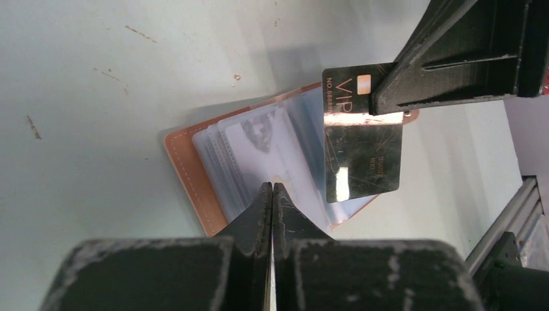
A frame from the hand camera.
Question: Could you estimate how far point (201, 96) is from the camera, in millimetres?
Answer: 160 millimetres

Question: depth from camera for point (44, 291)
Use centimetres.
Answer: 11.1 centimetres

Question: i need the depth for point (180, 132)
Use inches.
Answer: 5.9 inches

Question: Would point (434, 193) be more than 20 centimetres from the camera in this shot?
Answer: yep

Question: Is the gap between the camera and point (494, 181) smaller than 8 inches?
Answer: nope

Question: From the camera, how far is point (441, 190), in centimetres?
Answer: 31.6 centimetres

